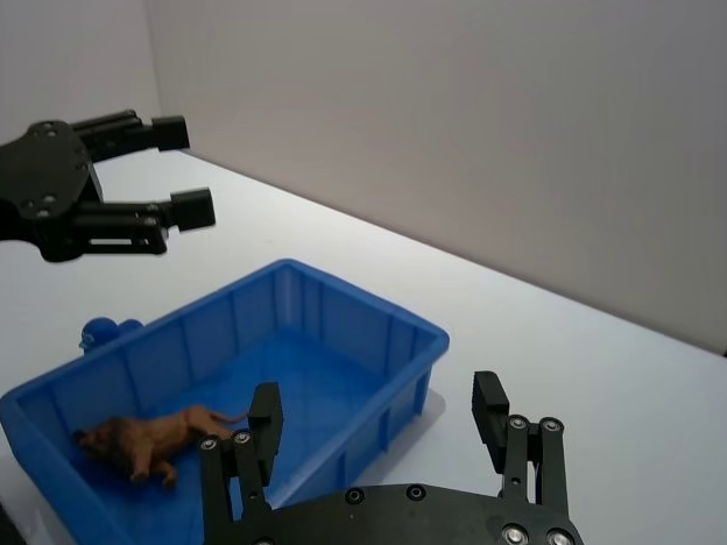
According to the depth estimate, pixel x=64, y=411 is 291 mm from the camera.
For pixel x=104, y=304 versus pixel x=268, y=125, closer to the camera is pixel x=104, y=304.
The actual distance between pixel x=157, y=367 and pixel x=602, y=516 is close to 326 mm.
